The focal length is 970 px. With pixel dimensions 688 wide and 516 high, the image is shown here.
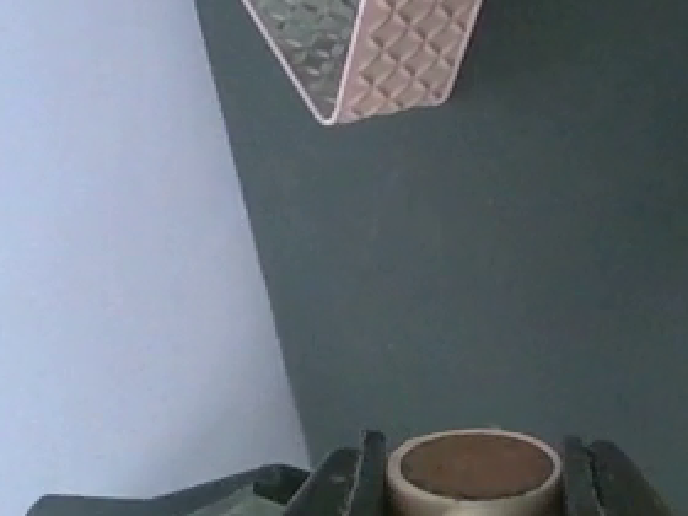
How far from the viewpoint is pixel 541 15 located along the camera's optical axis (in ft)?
1.006

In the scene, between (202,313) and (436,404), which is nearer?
(436,404)

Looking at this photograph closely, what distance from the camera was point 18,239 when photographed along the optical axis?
2.139ft

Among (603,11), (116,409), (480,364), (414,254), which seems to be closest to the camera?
(603,11)

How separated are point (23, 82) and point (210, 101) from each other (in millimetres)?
126

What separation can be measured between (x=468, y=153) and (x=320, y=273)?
189mm

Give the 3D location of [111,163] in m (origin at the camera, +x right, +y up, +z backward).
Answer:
(-0.158, 0.066, -0.675)

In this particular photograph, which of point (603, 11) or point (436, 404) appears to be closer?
point (603, 11)

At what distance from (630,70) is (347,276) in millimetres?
257

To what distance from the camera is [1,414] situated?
646mm

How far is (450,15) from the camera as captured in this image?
33.3cm

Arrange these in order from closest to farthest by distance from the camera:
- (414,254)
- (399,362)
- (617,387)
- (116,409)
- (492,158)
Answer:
(617,387), (492,158), (414,254), (399,362), (116,409)

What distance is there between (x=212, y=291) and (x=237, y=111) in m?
0.153

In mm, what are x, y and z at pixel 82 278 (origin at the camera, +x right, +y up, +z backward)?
(-173, -13, -666)

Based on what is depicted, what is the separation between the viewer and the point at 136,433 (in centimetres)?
67.8

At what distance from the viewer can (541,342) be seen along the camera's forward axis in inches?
14.12

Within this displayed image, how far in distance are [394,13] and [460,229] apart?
10.6 cm

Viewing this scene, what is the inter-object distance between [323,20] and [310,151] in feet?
0.386

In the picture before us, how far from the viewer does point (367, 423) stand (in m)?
0.536

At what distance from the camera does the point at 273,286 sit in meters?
0.624

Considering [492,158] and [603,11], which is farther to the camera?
[492,158]

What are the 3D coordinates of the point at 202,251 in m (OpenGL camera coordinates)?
(-0.098, 0.005, -0.698)

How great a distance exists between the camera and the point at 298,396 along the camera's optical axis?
0.632 metres
